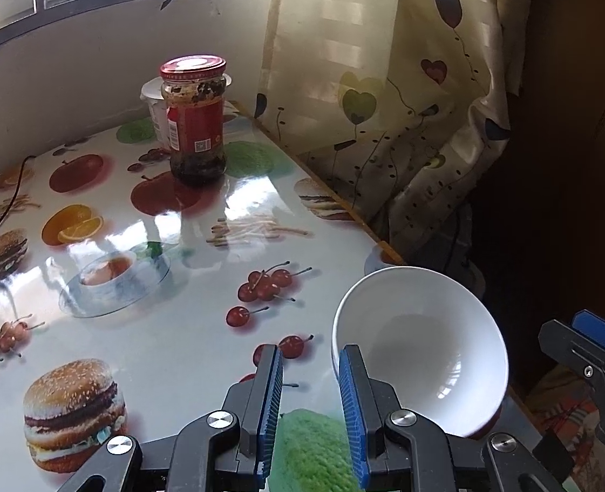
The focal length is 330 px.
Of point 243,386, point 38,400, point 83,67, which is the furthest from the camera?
point 83,67

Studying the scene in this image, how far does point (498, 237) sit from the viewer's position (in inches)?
33.08

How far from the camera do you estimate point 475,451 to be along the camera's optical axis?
0.06m

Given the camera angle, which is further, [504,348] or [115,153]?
[115,153]

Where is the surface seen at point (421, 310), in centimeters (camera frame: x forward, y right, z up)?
(20.3, 7.7, -4.1)

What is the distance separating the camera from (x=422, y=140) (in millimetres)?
506

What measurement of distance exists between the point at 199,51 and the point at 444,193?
0.45 metres

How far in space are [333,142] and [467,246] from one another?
1.214ft

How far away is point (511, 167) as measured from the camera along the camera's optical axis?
0.74 metres

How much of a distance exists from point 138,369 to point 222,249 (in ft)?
0.43

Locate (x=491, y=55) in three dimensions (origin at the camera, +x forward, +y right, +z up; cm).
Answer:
(32.4, 24.0, 25.1)

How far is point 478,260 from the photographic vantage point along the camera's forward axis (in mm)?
925

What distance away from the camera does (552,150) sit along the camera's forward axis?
0.63m

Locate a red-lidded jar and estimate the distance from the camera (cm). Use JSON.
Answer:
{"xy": [194, 119], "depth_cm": 29.8}

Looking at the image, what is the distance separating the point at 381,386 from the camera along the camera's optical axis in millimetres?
92

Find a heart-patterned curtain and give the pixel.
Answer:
(396, 71)

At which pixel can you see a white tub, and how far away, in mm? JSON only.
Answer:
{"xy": [156, 111], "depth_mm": 348}

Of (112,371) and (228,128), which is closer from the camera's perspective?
(112,371)

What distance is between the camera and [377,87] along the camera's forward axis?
0.41 m
